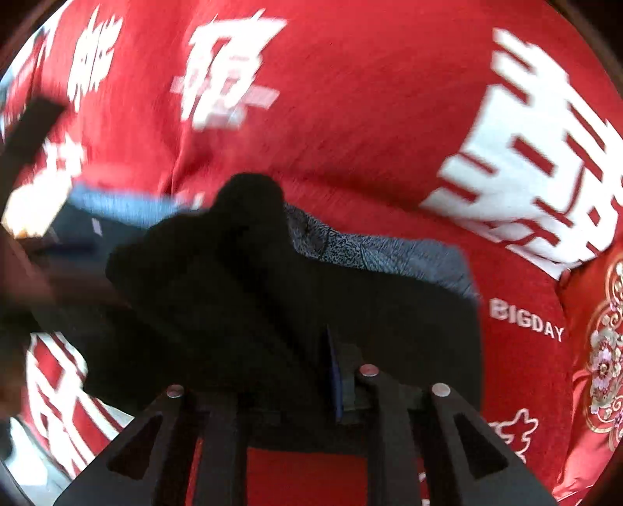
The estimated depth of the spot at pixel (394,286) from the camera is 16.9 centimeters.
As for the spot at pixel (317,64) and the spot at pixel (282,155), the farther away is the spot at pixel (282,155).
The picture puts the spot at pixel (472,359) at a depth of 14.2 centimeters.
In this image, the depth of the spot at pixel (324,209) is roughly 26.3 centimeters.
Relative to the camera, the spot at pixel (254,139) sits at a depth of 22.6 centimeters.
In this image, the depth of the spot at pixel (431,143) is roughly 17.8 centimeters.
